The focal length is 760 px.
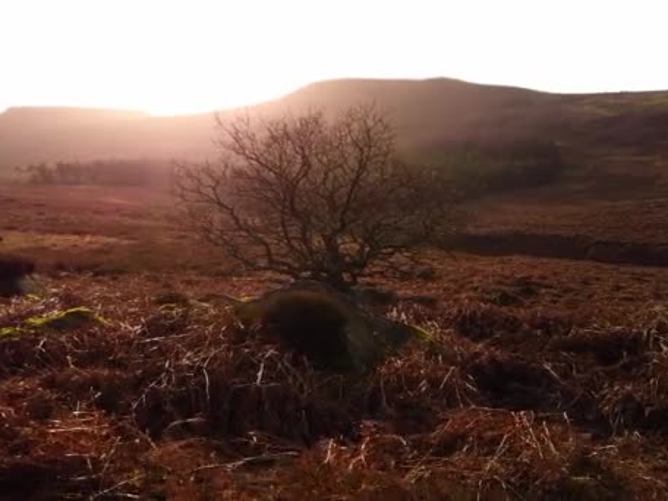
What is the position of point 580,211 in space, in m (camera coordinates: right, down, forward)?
(19.01, -2.99, 59.28)

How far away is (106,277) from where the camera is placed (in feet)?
88.8

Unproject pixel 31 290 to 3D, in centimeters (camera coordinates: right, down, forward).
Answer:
(-662, 88, 1653)

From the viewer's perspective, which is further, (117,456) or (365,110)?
(365,110)

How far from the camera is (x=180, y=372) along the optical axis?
9564 millimetres

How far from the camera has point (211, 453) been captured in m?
7.91

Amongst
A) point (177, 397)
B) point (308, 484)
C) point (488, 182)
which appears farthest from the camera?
point (488, 182)

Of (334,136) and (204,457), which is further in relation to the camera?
(334,136)

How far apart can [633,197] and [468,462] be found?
66.8 metres

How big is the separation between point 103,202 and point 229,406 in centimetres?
6580

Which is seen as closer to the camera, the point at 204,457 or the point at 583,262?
the point at 204,457

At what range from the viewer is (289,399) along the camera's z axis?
364 inches

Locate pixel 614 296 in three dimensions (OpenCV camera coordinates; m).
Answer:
(9.15, 1.51, 25.13)

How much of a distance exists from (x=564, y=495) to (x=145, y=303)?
28.3 ft

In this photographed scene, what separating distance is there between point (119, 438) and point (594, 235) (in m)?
41.6

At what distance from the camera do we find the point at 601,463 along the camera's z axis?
303 inches

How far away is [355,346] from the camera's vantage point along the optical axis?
10902 mm

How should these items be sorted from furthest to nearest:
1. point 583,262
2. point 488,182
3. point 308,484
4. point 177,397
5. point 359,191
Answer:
point 488,182, point 583,262, point 359,191, point 177,397, point 308,484

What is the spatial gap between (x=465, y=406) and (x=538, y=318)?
5380 millimetres

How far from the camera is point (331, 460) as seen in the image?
7525 mm

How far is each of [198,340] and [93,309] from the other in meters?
2.87

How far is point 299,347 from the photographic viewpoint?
10.6 metres

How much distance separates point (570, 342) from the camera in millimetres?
13263
